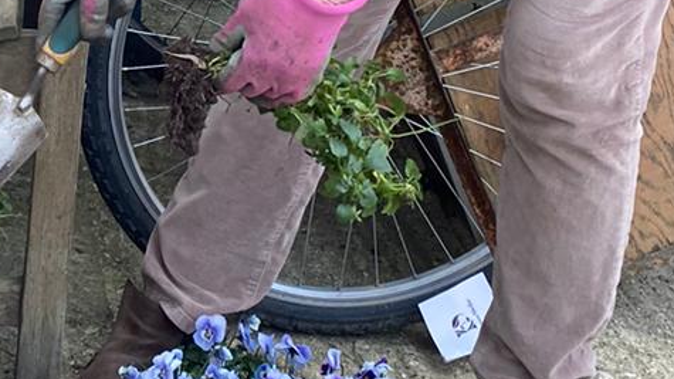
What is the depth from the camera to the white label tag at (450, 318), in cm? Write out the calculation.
Edges: (423, 325), (492, 289)
Physical size across the line of sight ≈ 12.5 cm
Apparent size = √((492 - 423)² + (325 - 289)²) = 78 px
Focal length ≈ 1630 px
Distance = focal length · physical size / apparent size = 1630 · 12.5 / 78 = 261.2 cm
